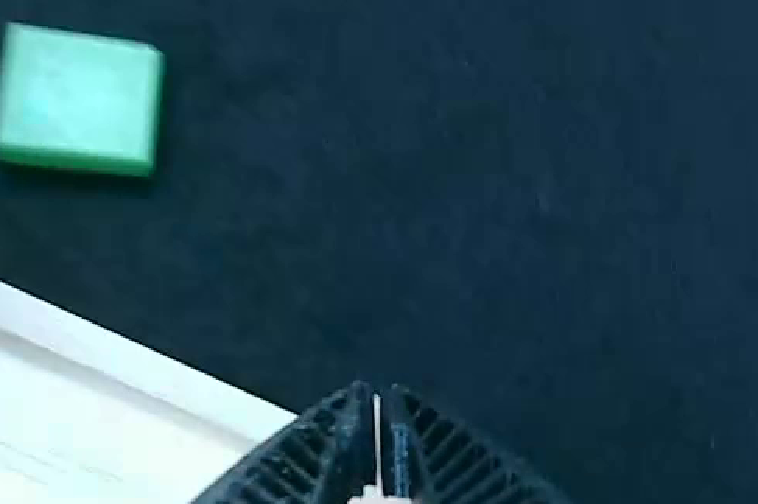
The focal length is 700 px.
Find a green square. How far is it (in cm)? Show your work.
Position in the image: (75, 98)
Endpoints: (67, 172), (89, 35)
Size in pixels = sqrt((89 - 67)^2 + (172 - 35)^2) = 139 px
True size ≈ 3.7 cm
Distance from the camera = focal length * true size / size in pixels = 700 * 3.7 / 139 = 18.6 cm
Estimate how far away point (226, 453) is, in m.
0.174
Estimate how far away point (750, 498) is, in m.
0.219
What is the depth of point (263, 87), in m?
0.208
